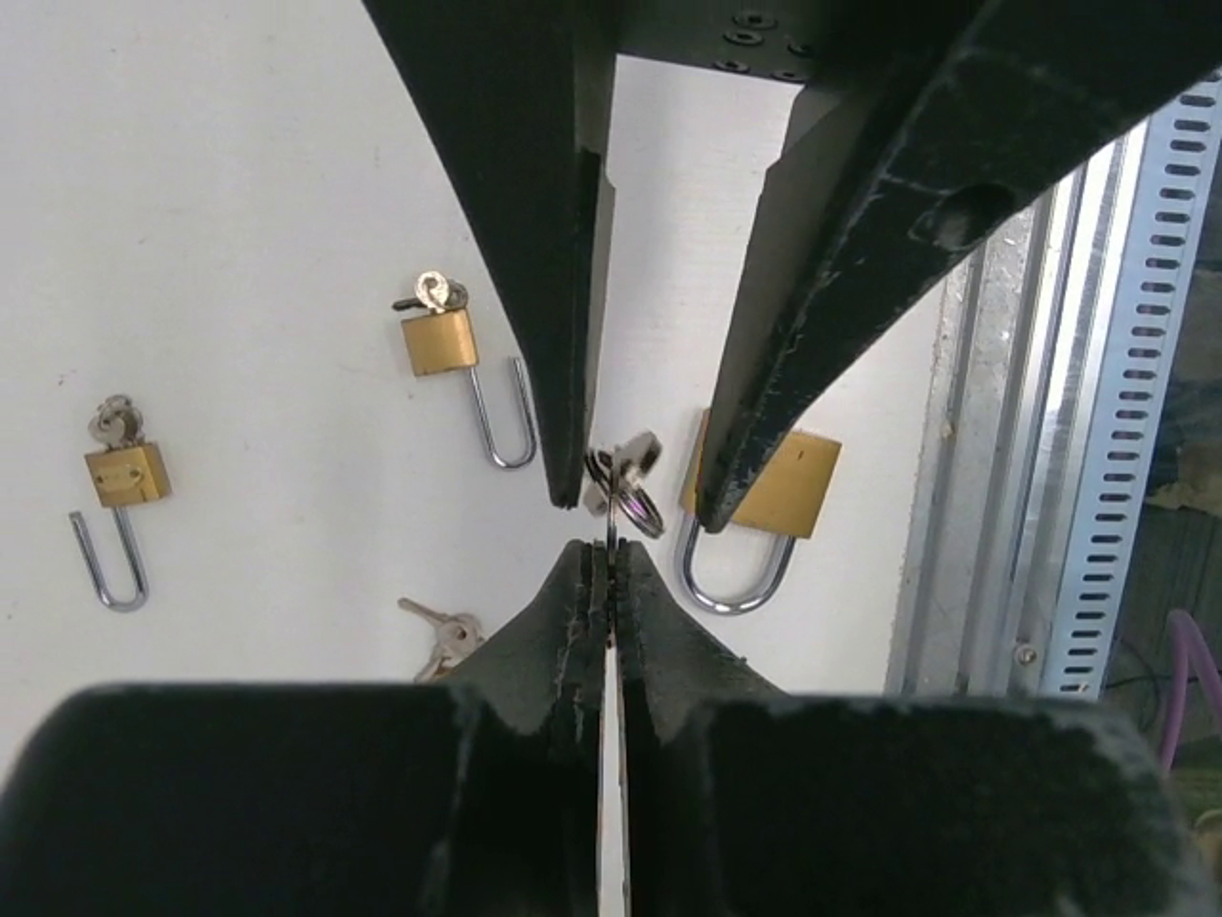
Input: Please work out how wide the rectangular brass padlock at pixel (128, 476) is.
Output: 3.1 centimetres
